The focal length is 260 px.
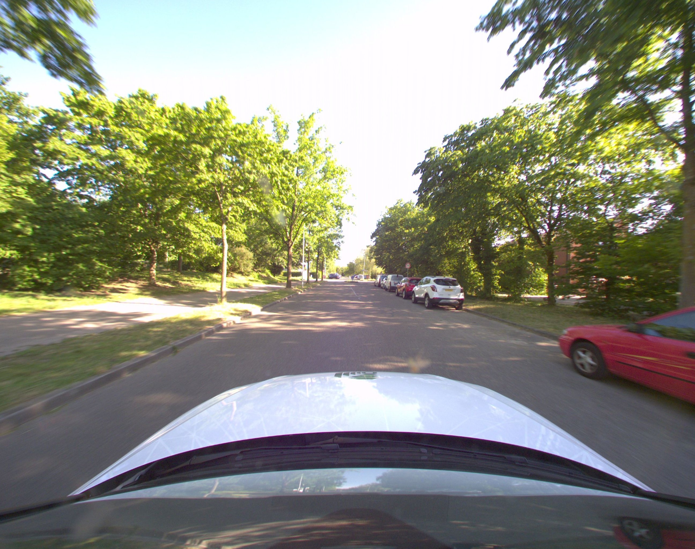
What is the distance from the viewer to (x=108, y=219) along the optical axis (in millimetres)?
12765

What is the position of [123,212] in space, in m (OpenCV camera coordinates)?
(-15.45, -4.05, 17.54)

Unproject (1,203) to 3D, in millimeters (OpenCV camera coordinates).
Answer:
(-12902, -2532, 9557)

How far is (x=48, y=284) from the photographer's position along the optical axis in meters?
11.5

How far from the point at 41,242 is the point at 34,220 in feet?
3.41

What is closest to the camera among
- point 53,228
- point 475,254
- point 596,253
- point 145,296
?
point 596,253

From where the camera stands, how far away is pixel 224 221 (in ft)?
35.4

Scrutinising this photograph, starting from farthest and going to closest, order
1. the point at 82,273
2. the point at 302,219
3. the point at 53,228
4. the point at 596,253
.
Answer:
the point at 302,219, the point at 82,273, the point at 53,228, the point at 596,253

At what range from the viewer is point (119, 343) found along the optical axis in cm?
512

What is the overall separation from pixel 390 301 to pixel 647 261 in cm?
1048

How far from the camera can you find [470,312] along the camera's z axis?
39.8 feet

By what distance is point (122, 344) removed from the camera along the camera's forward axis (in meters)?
5.11

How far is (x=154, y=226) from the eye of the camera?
14.9m

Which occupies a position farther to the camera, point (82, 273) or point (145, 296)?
point (145, 296)

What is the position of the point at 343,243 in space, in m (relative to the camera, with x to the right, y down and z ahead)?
(-1.70, -5.58, 50.12)

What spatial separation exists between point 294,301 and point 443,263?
1312 cm

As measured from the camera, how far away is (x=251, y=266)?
3315 centimetres

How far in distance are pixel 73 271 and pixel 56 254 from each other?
3.28ft

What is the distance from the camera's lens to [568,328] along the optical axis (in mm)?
4672

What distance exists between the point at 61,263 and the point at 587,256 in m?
21.5

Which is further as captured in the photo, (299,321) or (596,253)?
(596,253)

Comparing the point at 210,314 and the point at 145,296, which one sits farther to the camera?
the point at 145,296

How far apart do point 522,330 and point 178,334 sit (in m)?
9.54
